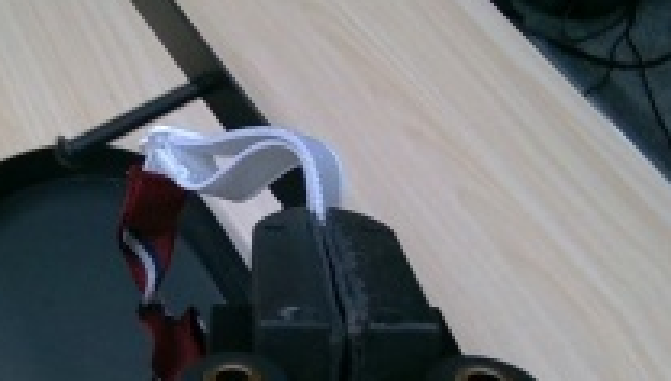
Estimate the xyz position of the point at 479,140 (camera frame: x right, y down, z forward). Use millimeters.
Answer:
(82, -29, 422)

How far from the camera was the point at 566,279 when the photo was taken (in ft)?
1.25

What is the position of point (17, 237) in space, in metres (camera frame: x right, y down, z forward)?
(-0.162, 0.024, 0.339)

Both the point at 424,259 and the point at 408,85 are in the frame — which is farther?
the point at 408,85

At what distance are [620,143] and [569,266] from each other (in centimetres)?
9.6

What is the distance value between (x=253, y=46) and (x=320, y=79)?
47mm

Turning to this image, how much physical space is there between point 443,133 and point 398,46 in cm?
6.8

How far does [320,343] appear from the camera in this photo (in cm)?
7.8

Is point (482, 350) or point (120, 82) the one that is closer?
point (482, 350)

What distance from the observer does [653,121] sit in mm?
1387

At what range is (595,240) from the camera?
0.40 meters

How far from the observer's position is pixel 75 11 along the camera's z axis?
427 mm

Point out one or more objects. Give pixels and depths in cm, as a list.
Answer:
- peg (137, 114): 16.9 cm

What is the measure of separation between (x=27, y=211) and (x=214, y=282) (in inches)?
4.16

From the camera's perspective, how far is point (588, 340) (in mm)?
365

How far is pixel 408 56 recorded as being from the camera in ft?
1.47

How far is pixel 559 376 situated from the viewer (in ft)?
1.16

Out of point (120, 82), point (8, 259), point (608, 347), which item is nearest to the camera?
point (8, 259)
